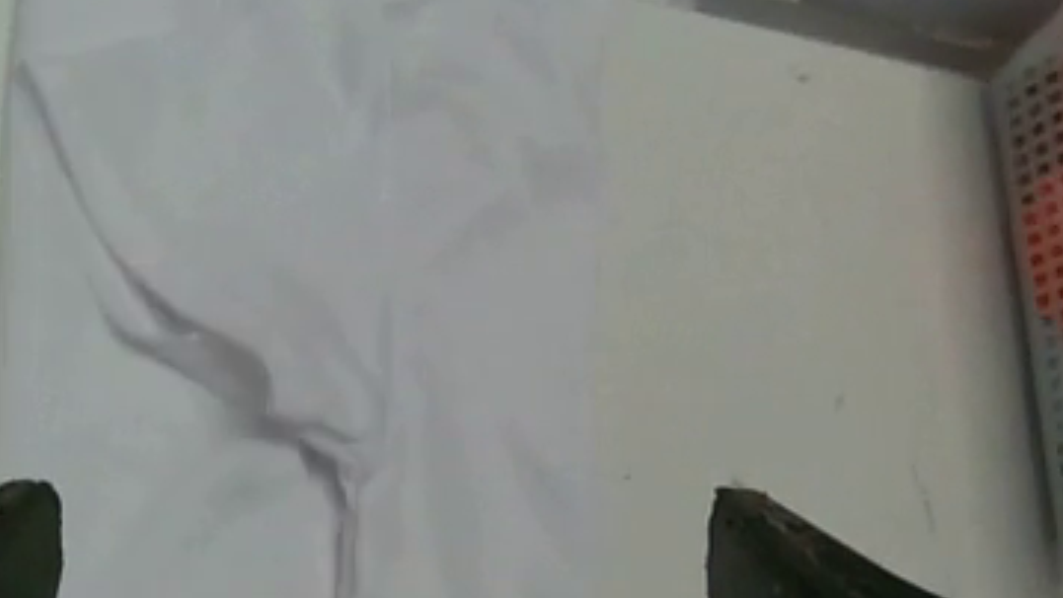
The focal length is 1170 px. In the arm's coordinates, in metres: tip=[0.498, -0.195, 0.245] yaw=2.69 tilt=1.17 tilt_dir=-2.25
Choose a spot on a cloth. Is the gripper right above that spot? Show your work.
Cloth: at (300, 187)
Where the gripper would land: (52, 591)
Error right in the image ≈ 0.073 m
Error up in the image ≈ 0.141 m
Image right, in the arm's axes = (cos(yaw), sin(yaw)) = (cos(2.69), sin(2.69)) = (-0.900, 0.436)
Image up, in the arm's axes = (-sin(yaw), cos(yaw)) = (-0.436, -0.900)
Move = error right × image right + error up × image up = 0.073 × (-0.900, 0.436) + 0.141 × (-0.436, -0.900) = (-0.127, -0.095) m
Target = tip + move = (0.498, -0.195) + (-0.127, -0.095) = (0.371, -0.290) m
Length of the move = √((-0.127)² + (-0.095)²) = 0.159 m
Lined up (within 0.02 m)? 0.159 ≥ 0.02, so no
